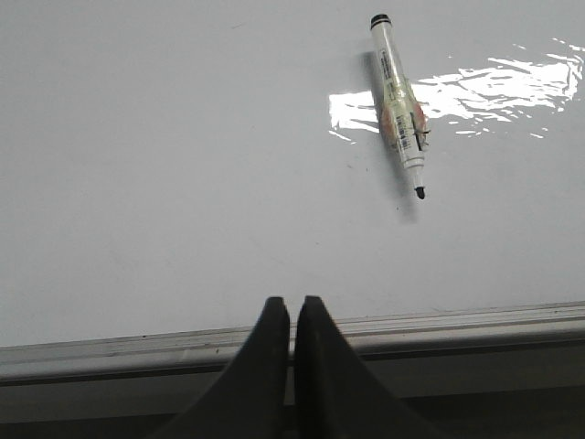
**Estimate how much forward motion is left before the fingertips draw even with the marker at (403, 123). No need to be exact. Spell it out.**
eight inches

**How far does the marker at (403, 123) sit to either side of the jaws? No need to be exact. Spell it out.**
right three inches

**in gripper-cam coordinates, is the marker at (403, 123) an up move or a down move?**
up

